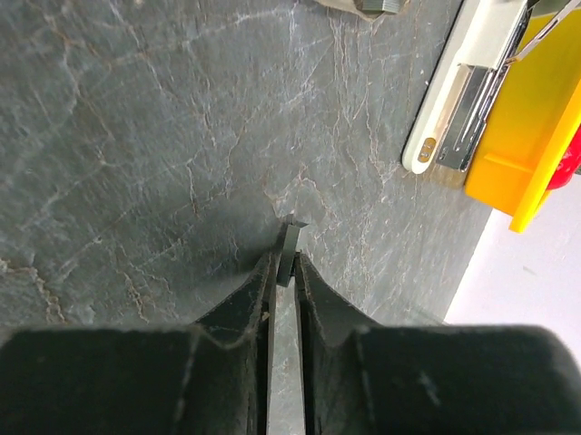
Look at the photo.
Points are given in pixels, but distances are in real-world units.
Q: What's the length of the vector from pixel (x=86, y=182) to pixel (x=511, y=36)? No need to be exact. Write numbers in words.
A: Twenty centimetres.
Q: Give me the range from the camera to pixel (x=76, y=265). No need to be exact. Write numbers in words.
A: Nine centimetres.
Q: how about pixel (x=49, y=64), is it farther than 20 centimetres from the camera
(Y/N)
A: N.
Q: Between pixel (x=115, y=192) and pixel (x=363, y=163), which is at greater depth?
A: Pixel (x=363, y=163).
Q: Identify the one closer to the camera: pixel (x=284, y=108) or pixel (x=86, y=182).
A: Pixel (x=86, y=182).
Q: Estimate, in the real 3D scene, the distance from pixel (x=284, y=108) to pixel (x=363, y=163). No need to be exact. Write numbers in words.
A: Seven centimetres.
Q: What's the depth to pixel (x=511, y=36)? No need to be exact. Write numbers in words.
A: Seventeen centimetres.
